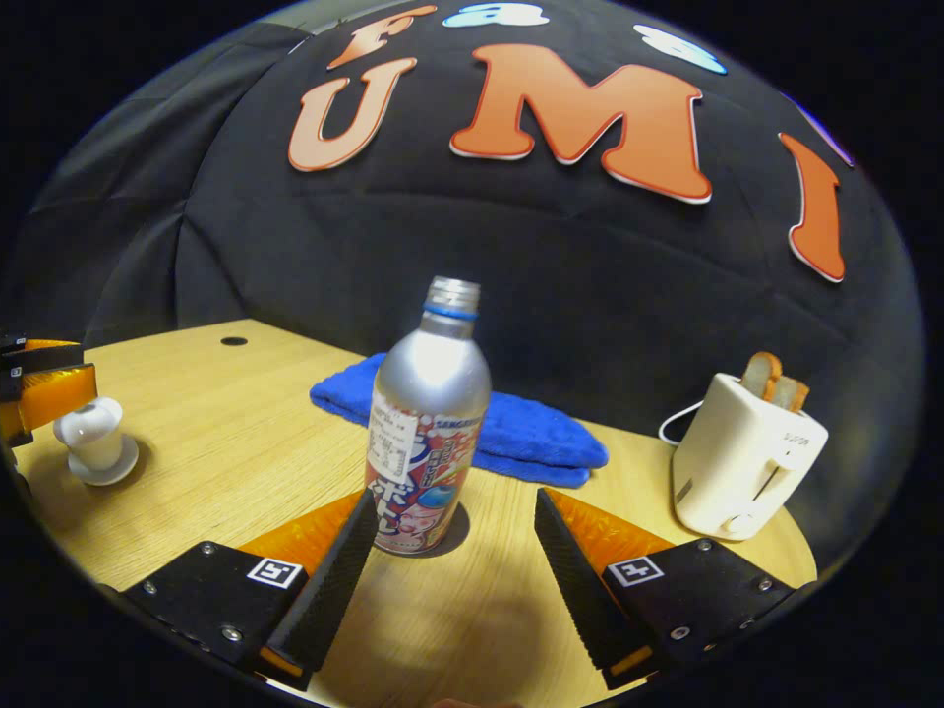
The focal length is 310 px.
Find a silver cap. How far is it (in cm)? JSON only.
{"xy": [451, 301], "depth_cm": 13.1}
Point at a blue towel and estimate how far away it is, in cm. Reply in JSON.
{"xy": [539, 448], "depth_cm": 29.9}
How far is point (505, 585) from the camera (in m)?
0.155
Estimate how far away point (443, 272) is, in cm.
40.7
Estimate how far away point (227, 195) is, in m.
0.452
